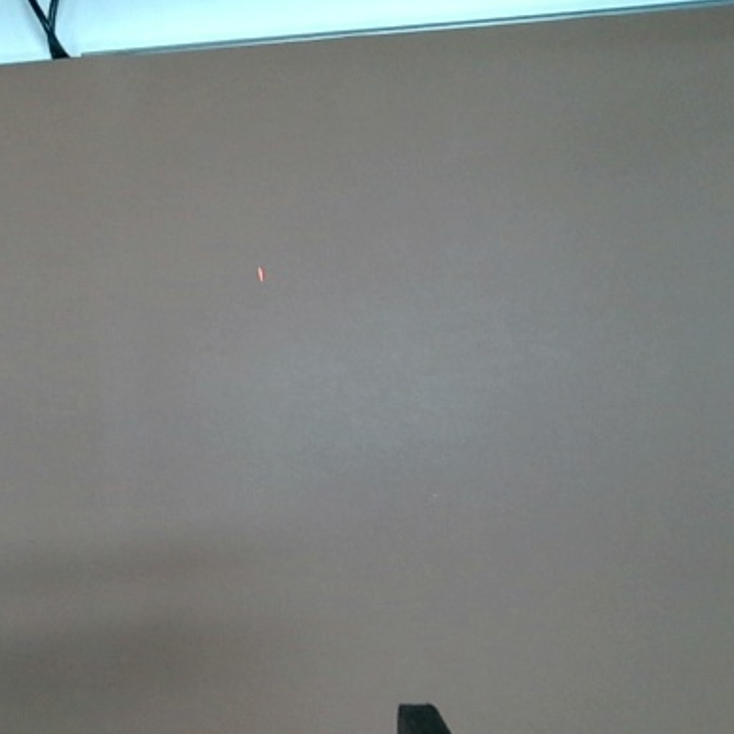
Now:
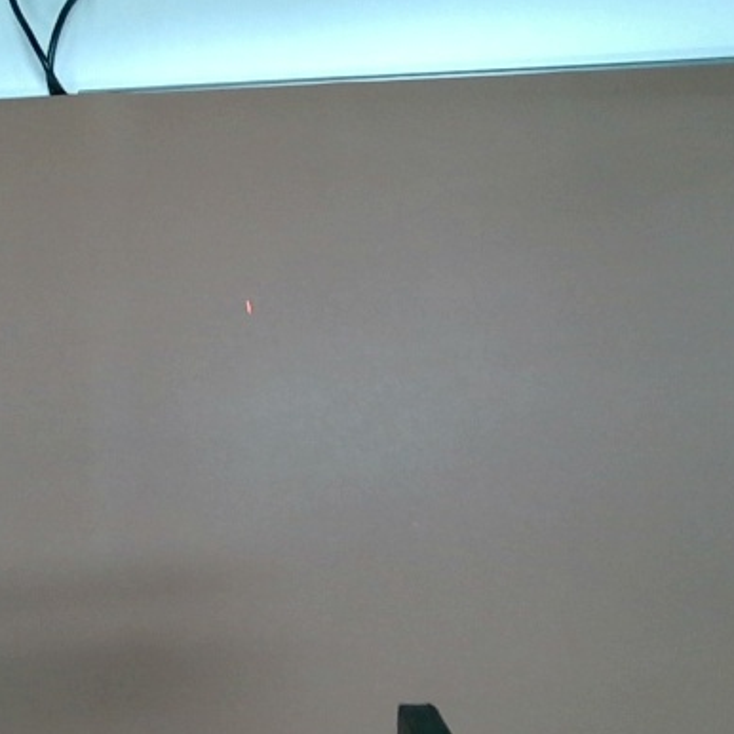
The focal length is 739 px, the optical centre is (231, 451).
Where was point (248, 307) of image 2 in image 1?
[260, 274]
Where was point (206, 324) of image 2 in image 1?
[217, 292]
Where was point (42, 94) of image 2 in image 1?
[44, 58]
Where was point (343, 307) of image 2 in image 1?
[358, 272]
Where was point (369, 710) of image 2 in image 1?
[390, 684]
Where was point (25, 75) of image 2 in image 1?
[26, 38]
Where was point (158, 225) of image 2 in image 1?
[166, 191]
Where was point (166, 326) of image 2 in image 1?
[176, 295]
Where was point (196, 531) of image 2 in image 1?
[211, 505]
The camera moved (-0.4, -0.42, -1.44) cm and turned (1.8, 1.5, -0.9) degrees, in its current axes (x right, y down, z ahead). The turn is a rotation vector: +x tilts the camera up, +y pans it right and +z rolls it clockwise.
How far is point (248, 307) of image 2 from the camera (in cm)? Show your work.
Match in image 1: (260, 274)
Lens distortion: small
Corrected for the turn = (260, 274) rotated by (-1.8, -1.5, 0.9) degrees = (243, 299)
Shift in y = 299 - 307 = -8 px, too small to triangulate
Depth ≈ 62.2 cm
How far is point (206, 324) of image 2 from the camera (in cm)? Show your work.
Match in image 1: (217, 292)
Lens distortion: small
Corrected for the turn = (217, 292) rotated by (-1.8, -1.5, 0.9) degrees = (200, 316)
Shift in y = 316 - 324 = -8 px, too small to triangulate
Depth ≈ 62.2 cm
